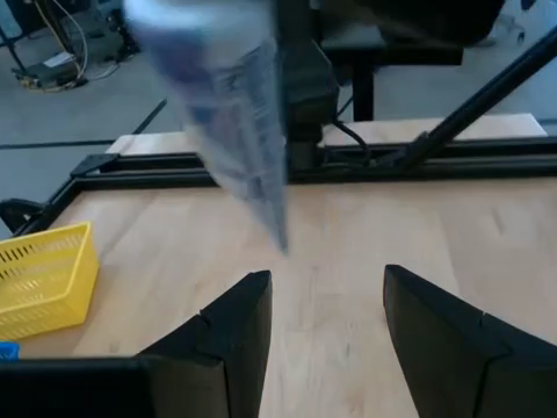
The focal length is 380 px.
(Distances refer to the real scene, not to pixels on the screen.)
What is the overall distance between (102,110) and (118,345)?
3312 mm

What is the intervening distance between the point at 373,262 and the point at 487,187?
19.8 centimetres

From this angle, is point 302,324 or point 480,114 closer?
point 302,324

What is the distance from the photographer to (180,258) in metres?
0.456

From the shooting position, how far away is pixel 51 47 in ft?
14.617

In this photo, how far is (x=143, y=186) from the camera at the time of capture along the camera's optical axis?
0.587 m

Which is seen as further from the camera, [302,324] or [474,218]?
[474,218]

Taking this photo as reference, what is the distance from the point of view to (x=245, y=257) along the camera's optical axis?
0.441 meters

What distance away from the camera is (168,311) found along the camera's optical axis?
15.55 inches

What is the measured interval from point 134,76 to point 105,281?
12.796ft

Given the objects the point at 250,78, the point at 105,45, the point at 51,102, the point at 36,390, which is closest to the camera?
the point at 36,390

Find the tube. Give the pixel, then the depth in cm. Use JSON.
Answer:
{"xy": [230, 128], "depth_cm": 6.8}

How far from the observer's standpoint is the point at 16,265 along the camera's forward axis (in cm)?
45.2

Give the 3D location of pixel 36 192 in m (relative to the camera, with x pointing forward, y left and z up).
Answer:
(2.350, 1.490, 0.104)

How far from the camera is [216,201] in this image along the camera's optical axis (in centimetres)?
53.6

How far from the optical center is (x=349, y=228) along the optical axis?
0.451m

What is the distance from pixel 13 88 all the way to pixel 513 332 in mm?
5095

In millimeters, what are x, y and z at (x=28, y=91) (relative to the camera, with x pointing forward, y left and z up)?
(3977, 2602, 1227)
